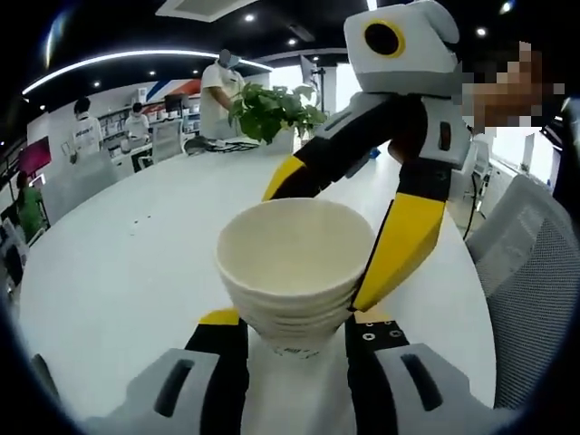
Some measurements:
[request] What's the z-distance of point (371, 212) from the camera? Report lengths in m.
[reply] 0.331 m
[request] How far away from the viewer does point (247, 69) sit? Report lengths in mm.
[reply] 4684 mm
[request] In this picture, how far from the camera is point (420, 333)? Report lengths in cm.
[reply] 13.1 cm
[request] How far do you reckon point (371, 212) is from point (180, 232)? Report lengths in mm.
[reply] 335 mm
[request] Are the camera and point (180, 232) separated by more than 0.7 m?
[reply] No
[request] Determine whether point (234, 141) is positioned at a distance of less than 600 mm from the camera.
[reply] No
